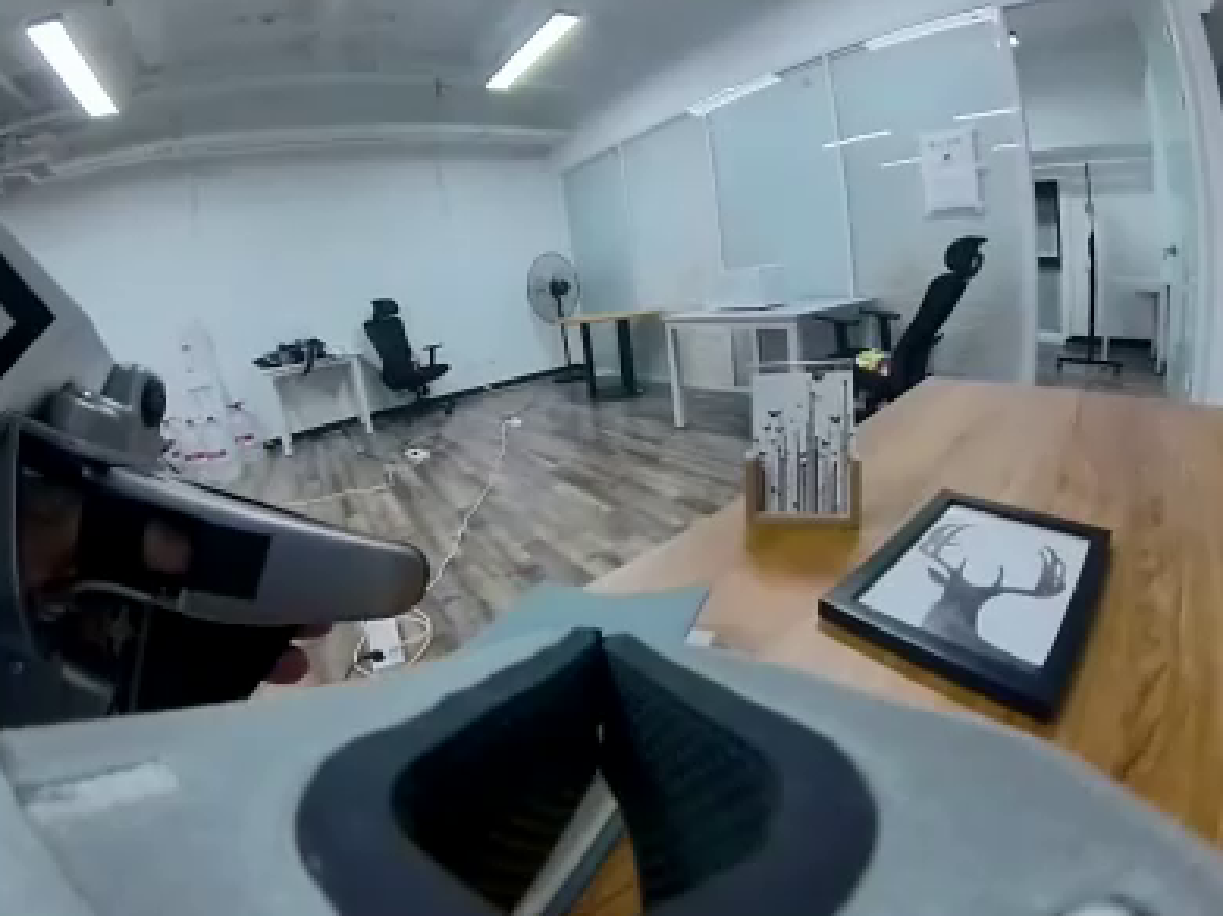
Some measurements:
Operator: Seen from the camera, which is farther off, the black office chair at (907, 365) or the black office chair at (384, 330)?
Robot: The black office chair at (384, 330).
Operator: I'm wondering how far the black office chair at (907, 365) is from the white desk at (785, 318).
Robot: 662mm.
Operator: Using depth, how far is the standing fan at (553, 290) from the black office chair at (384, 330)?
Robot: 1927mm.
